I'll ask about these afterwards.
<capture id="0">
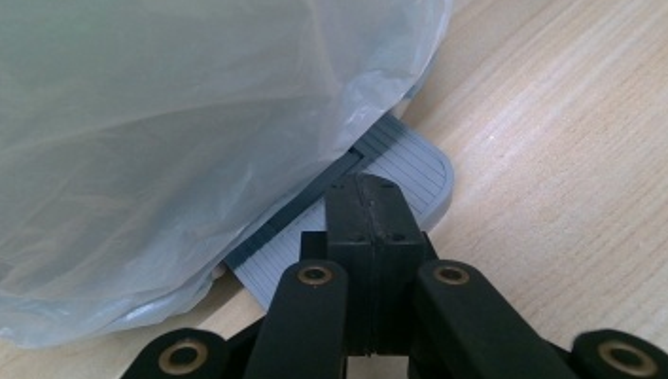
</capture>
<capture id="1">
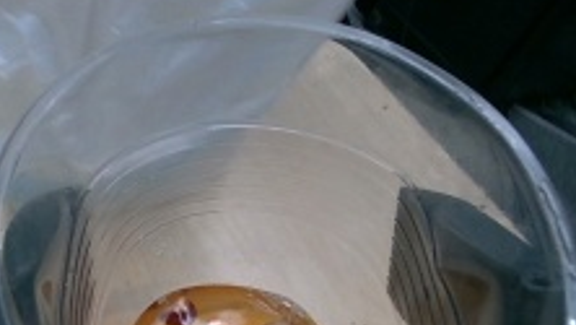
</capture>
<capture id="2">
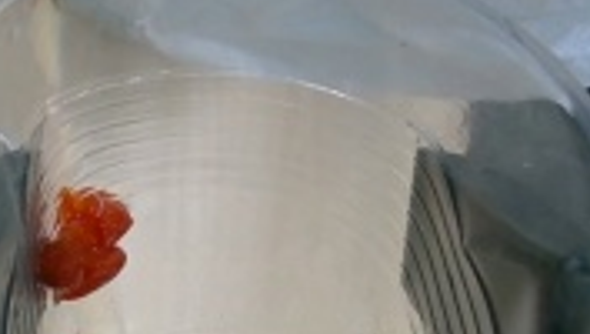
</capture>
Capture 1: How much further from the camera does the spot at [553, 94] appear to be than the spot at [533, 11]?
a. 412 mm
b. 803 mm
a
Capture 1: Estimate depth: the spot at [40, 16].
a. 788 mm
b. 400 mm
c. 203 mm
c
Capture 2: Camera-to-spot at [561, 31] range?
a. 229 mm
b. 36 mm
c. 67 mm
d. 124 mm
a
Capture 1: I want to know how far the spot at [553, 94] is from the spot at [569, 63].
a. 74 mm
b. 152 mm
b
